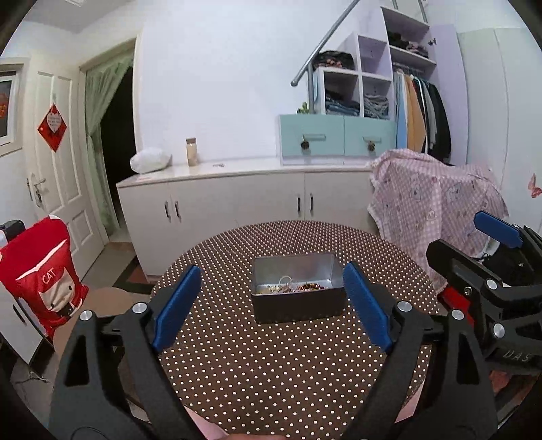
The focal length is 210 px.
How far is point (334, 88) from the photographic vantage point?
1.308m

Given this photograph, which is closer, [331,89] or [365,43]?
[365,43]

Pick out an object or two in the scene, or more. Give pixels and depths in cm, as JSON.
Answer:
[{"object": "open wardrobe", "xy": [420, 112], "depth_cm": 96.5}, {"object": "jewelry", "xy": [291, 286], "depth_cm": 36.5}, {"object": "metal tin", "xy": [297, 304], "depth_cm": 27.6}]

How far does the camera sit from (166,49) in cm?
111.9

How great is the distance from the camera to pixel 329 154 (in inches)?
45.13

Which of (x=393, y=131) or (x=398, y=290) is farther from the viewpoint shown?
(x=393, y=131)

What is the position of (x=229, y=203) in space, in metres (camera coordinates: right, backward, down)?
(-0.230, -1.113, -0.034)

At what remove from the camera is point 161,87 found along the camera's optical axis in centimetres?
124.1

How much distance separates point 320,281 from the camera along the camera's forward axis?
375 millimetres

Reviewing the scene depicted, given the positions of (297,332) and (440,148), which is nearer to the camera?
(297,332)

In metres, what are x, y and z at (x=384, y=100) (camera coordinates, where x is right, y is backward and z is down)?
(0.725, -1.074, -0.705)

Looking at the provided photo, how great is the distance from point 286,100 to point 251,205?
2.659 feet

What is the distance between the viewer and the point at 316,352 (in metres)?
0.234

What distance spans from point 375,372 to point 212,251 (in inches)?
16.72

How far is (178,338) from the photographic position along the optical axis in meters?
0.251

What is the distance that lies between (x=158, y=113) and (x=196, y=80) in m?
0.390

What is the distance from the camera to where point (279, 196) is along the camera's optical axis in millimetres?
1114

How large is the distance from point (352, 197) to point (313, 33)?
125.9 centimetres
